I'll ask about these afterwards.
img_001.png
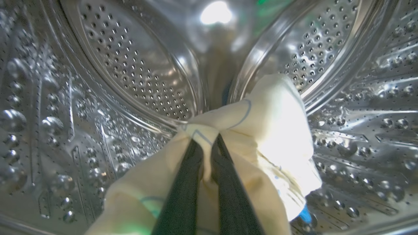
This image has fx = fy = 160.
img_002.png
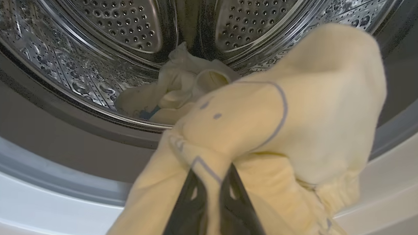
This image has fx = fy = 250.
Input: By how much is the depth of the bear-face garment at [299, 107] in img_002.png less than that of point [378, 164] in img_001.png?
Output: 75 mm
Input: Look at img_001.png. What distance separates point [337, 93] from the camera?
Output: 237 mm
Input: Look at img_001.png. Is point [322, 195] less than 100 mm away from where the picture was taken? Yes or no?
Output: no
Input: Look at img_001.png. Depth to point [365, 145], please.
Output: 188 mm
